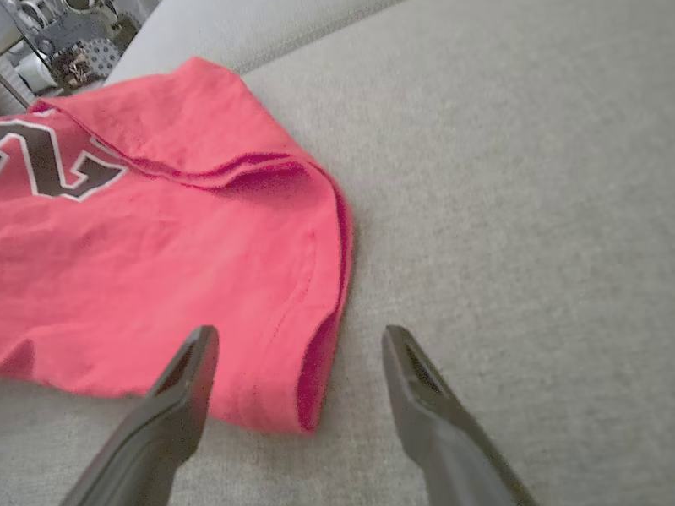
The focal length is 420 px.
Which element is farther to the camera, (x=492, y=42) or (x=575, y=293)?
(x=492, y=42)

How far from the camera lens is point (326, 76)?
0.279 m

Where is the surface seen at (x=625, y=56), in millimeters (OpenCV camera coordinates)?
(115, -78, 184)

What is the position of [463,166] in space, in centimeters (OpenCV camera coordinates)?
(4.8, -3.2, 16.9)

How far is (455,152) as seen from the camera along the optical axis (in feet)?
0.579

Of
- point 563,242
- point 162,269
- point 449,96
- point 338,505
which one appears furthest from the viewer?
point 449,96

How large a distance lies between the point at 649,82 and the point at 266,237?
0.506ft

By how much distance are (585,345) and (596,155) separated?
0.243ft

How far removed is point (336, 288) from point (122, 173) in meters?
0.161

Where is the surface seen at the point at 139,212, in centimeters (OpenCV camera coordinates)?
(-9.8, -2.1, 20.3)

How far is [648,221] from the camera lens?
0.423 ft

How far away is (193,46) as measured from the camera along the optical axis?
1.905 feet

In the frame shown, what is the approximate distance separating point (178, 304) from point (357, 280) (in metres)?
0.073

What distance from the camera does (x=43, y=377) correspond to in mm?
151

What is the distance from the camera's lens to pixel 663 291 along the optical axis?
114 mm

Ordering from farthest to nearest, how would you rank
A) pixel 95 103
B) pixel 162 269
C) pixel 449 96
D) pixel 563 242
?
pixel 95 103 → pixel 449 96 → pixel 162 269 → pixel 563 242

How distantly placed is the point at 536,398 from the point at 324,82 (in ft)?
0.740

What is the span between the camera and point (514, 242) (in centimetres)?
13.8

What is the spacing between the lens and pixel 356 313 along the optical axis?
138 millimetres

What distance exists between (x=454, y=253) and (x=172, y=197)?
144 mm

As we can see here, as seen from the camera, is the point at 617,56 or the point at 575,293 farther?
the point at 617,56

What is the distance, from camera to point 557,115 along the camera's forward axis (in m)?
0.173

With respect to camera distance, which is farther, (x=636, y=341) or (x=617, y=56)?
(x=617, y=56)
